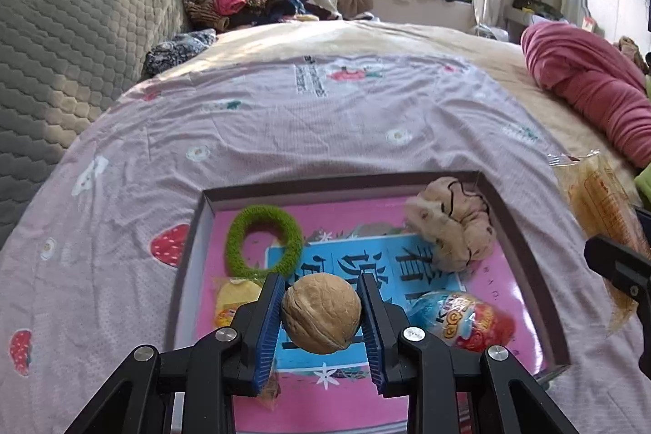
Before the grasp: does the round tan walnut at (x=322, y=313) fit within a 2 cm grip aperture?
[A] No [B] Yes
A

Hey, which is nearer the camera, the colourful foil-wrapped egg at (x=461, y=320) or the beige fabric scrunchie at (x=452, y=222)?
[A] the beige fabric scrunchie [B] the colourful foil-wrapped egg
B

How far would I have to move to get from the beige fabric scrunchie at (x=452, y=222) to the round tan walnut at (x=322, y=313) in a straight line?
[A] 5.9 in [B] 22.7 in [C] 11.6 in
A

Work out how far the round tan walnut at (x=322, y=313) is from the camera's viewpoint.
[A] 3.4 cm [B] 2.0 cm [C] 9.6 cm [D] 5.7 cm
C

